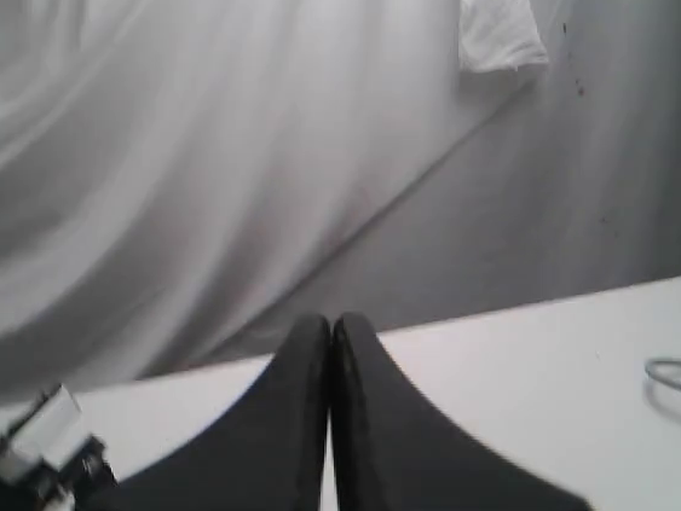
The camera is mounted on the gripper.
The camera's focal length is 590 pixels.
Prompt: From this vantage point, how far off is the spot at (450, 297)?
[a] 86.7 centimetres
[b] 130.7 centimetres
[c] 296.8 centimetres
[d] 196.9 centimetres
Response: b

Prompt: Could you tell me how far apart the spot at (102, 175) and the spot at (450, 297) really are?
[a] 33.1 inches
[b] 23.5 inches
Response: a

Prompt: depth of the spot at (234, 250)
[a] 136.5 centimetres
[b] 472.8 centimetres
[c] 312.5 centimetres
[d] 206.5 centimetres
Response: a

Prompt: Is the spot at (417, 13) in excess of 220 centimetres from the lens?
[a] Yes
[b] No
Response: b

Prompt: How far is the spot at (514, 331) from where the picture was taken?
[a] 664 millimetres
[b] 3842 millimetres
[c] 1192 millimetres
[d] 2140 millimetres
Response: a

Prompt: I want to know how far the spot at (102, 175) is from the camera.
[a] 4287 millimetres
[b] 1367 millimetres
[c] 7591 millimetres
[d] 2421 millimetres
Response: b

